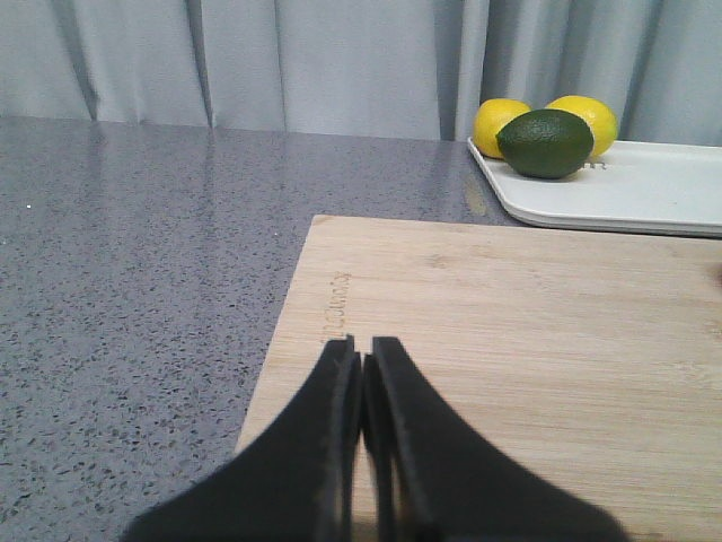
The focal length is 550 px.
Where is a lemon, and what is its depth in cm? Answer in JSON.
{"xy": [494, 112], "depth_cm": 56.6}
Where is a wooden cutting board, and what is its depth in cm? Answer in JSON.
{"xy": [572, 343], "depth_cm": 24.8}
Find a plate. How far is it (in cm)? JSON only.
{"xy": [643, 186], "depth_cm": 52.5}
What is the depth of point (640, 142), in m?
0.645
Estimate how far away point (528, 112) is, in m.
0.523
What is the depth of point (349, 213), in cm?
42.9
